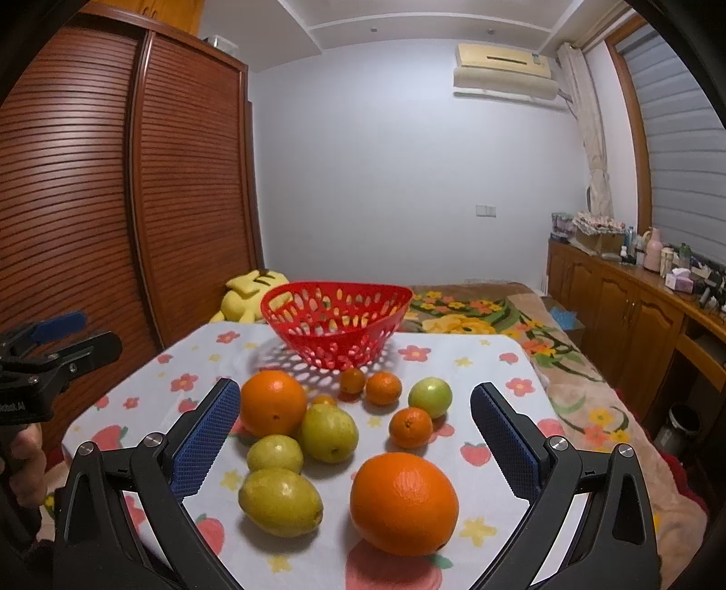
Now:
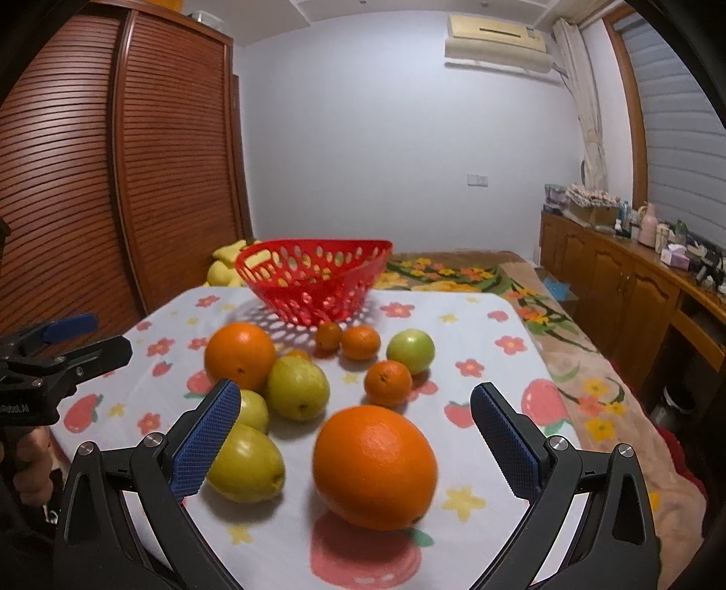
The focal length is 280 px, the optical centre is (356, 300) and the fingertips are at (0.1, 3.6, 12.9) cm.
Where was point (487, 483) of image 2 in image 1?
[498, 513]
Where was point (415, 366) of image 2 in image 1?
[435, 411]
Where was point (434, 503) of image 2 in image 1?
[454, 532]
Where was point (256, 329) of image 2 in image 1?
[284, 374]
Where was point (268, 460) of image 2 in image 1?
[310, 500]
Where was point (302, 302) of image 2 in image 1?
[328, 349]
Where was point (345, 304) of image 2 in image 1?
[367, 350]
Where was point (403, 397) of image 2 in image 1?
[424, 440]
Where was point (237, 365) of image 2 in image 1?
[272, 412]
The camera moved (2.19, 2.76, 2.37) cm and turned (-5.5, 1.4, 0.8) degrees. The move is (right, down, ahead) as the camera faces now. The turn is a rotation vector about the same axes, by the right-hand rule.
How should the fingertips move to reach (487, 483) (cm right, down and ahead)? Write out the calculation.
Same point in image 1: (498, 513)
Lens distortion: too large to triangulate
Depth ≈ 16.6 cm
Right of the camera ≈ 10.3 cm
Down from the camera ≈ 14.3 cm
From the fingertips = (right, down, depth) - fingertips = (10.3, 14.3, 16.6) - (0.1, 3.6, 12.9) = (10.2, 10.7, 3.7) cm
Between the fingers? no
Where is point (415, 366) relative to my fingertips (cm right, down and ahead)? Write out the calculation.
Same point in image 1: (435, 411)
Lens distortion: too large to triangulate
Depth ≈ 27.3 cm
Right of the camera ≈ 6.0 cm
Down from the camera ≈ 6.6 cm
From the fingertips = (right, down, depth) - fingertips = (6.0, 6.6, 27.3) - (0.1, 3.6, 12.9) = (5.9, 3.0, 14.4) cm
Between the fingers? no
